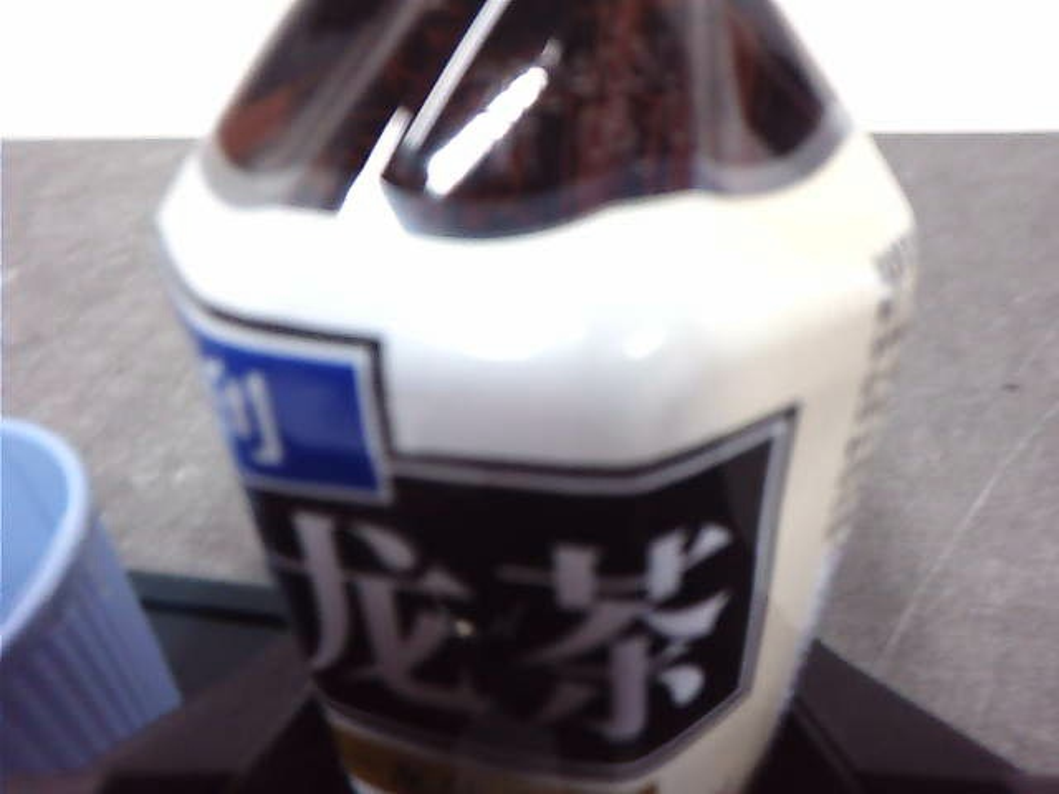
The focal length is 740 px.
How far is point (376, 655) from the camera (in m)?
0.062
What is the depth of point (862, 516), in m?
0.262
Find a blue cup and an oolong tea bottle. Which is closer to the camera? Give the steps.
Blue cup: pixel (60, 614), depth ≈ 10.8 cm
Oolong tea bottle: pixel (546, 429), depth ≈ 4.9 cm
Depths: 4.9 < 10.8
Answer: oolong tea bottle
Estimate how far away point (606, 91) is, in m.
0.055
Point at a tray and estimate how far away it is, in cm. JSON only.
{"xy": [201, 604], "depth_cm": 24.7}
